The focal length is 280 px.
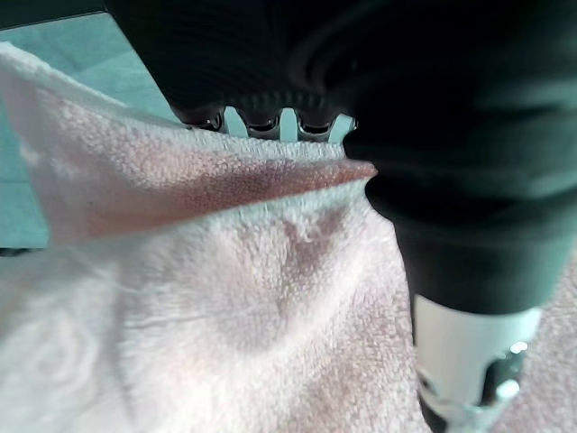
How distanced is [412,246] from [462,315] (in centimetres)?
2.0

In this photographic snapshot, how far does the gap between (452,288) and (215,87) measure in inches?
3.08

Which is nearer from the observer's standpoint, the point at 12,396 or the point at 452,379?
the point at 452,379

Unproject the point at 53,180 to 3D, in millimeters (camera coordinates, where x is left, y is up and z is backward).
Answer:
(127, 27, -149)

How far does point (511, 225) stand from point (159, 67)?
3.45 inches

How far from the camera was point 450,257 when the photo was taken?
0.207 ft

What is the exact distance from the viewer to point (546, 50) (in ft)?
0.132

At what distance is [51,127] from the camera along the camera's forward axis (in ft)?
0.467

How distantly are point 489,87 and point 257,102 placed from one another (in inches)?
2.20

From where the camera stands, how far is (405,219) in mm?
65

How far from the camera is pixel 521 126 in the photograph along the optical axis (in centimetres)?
4.6

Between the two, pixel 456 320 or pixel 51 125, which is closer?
pixel 456 320

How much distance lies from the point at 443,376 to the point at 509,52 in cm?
7.9

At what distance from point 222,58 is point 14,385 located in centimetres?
17.5

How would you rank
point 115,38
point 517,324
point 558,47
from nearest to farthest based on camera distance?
point 558,47 → point 517,324 → point 115,38

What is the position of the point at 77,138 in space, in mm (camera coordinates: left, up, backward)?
(107, 46, -139)

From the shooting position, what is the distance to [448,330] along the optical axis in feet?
0.240

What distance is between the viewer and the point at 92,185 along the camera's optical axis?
0.142m

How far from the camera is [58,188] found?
5.86 inches

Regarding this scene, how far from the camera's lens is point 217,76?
0.072m

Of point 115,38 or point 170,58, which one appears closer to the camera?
point 170,58

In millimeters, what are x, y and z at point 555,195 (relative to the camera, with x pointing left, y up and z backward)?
(-48, 7, -52)

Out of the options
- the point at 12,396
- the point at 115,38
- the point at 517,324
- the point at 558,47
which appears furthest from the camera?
the point at 115,38
